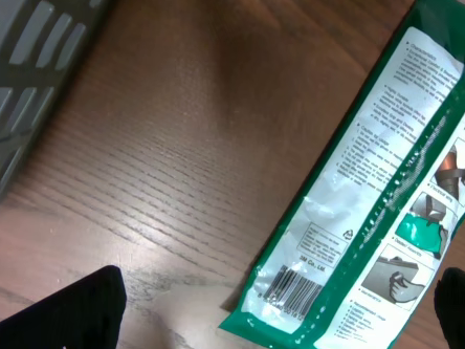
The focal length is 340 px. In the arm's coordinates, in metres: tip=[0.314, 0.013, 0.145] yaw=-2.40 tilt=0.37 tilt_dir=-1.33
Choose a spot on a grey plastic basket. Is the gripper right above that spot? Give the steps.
Grey plastic basket: at (18, 20)
Where the gripper would land: (238, 184)
Error right in the picture ≈ -0.081 m
Error up in the picture ≈ 0.079 m
Picture right, in the arm's axes = (cos(yaw), sin(yaw)) = (cos(-2.40), sin(-2.40)) = (-0.737, -0.675)
Picture up, in the arm's axes = (-sin(yaw), cos(yaw)) = (0.675, -0.737)
Move = error right * picture right + error up * picture up = -0.081 * (-0.737, -0.675) + 0.079 * (0.675, -0.737) = (0.113, -0.004) m
Goal = tip + move = (0.314, 0.013) + (0.113, -0.004) = (0.427, 0.009) m
Distance to move = sqrt(0.113^2 + (-0.004)^2) = 0.113 m
Lined up (within 0.02 m)? 0.113 >= 0.02, so no
